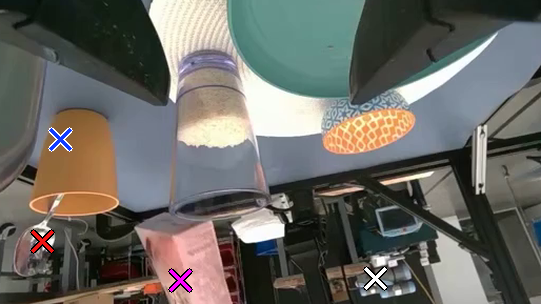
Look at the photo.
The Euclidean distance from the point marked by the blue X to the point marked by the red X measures 0.110 metres.
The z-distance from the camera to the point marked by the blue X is 0.362 metres.
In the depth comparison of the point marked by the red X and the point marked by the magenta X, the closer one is the point marked by the red X.
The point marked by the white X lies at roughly 2.638 metres from the camera.
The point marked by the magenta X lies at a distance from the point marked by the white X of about 2.537 metres.
